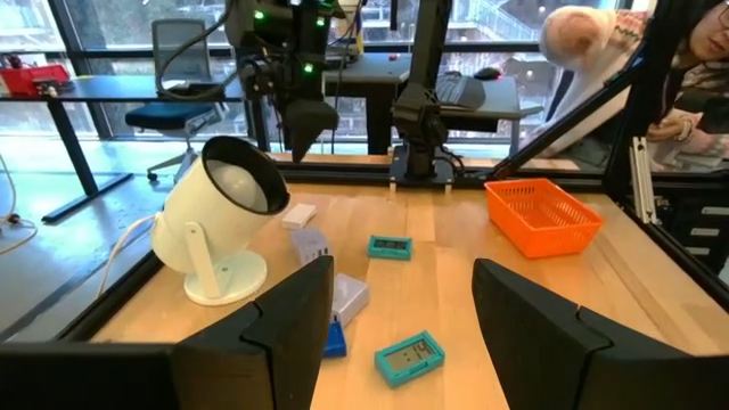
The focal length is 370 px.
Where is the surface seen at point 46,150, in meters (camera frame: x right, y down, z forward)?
(-3.099, -0.556, 3.514)

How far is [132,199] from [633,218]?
2934 mm

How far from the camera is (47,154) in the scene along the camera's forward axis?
3.419 m

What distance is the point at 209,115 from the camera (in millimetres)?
2655

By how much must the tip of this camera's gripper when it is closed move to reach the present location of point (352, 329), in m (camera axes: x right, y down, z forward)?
(-0.027, 0.115, 0.300)

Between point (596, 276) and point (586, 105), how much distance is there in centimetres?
30.7

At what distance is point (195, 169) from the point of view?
377 mm

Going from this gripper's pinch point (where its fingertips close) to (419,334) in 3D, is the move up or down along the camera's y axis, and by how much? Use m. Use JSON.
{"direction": "down", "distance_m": 0.111}

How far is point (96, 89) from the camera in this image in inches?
82.61

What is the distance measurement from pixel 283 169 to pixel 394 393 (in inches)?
22.46

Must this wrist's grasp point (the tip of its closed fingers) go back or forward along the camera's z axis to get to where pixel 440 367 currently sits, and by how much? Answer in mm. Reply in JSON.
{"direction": "forward", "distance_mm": 254}

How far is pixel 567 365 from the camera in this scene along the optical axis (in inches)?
2.47

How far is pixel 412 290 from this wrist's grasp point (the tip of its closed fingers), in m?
0.367

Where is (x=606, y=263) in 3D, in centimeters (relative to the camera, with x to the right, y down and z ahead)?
(33.1, 7.6, 50.7)

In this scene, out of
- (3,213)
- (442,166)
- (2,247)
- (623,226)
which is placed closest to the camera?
(623,226)

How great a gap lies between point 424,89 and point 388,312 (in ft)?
1.328

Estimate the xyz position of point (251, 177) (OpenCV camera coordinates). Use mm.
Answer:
(-139, -38, 439)

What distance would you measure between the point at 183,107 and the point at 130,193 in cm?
79.1

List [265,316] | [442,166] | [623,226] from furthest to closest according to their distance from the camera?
[442,166] → [623,226] → [265,316]

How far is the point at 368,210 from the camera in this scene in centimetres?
65.3

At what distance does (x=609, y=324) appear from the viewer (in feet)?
0.220

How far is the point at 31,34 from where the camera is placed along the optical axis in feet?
10.443

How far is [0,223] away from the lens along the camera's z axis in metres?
2.335

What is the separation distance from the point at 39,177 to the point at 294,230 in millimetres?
3509

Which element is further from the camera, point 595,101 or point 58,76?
point 58,76

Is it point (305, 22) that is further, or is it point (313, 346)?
point (305, 22)

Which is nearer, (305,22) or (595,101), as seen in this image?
(305,22)
